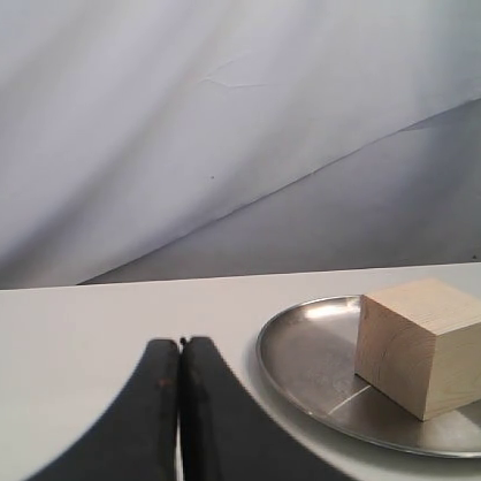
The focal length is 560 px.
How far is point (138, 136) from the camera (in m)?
0.67
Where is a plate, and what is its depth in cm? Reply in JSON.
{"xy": [304, 358], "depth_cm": 42.3}
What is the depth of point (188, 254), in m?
0.75
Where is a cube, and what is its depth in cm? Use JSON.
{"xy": [429, 343], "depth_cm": 33.6}
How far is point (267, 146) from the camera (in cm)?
70.1
